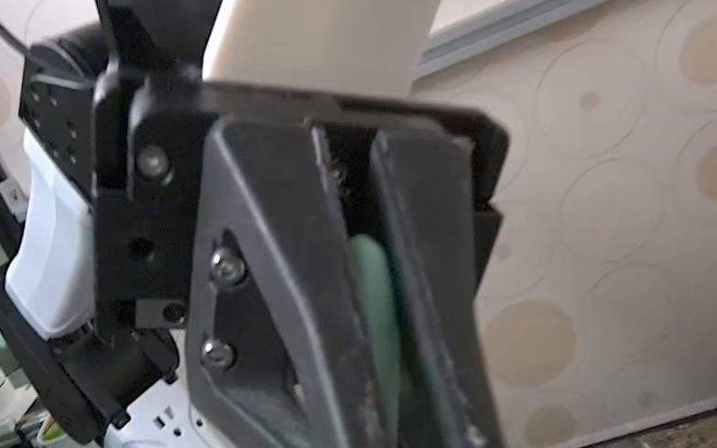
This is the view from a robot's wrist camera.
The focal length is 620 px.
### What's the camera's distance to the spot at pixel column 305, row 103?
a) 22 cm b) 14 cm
b)

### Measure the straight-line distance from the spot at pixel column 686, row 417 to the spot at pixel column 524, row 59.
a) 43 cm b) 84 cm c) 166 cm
a)

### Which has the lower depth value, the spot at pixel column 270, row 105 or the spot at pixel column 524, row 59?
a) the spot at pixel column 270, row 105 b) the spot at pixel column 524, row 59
a)

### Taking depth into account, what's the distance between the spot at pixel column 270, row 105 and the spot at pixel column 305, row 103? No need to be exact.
1 cm.

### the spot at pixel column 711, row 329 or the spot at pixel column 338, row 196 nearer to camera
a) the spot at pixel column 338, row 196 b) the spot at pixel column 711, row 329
a)

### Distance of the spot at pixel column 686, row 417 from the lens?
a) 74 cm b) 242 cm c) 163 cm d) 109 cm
a)

